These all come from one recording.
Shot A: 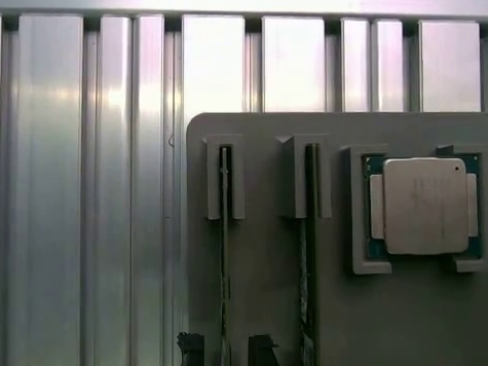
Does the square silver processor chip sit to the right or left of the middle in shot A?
right
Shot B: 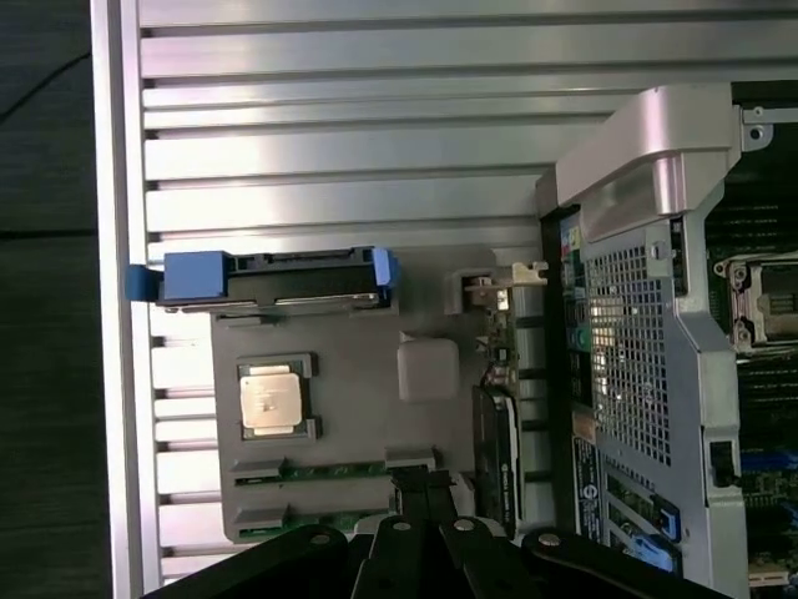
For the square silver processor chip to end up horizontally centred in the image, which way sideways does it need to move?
right
